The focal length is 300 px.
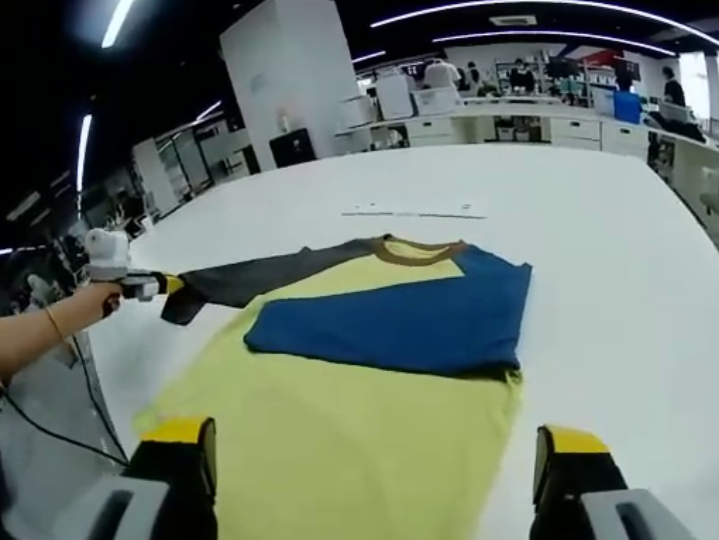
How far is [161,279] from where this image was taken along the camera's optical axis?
0.401 metres

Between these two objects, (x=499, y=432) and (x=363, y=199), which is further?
(x=363, y=199)

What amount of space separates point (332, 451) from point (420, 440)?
0.226 ft

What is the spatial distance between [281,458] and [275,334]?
0.510 feet

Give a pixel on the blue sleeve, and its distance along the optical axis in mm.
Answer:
(391,327), 295 mm

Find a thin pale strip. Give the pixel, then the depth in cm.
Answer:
[413,216], 52.2 cm

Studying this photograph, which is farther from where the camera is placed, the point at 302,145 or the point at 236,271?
the point at 302,145

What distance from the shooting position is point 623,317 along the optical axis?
8.28 inches

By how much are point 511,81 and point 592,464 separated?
246.58 inches

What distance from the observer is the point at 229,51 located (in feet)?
8.133

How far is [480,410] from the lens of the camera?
195mm

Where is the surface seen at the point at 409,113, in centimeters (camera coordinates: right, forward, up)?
(40.9, 224.7, 132.9)

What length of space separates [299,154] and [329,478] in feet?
9.299

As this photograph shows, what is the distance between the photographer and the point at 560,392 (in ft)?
0.595

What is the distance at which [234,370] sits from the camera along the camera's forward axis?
0.993 feet

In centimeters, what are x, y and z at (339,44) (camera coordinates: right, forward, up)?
(-26.6, 276.4, 266.4)

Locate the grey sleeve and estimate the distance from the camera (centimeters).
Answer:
(250, 281), 46.1 centimeters

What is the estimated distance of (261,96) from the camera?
2702mm

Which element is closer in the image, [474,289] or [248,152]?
[474,289]

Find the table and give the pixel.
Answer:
[637,292]

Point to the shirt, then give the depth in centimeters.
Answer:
(341, 447), 19.9 centimeters

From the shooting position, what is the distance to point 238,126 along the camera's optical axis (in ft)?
10.010
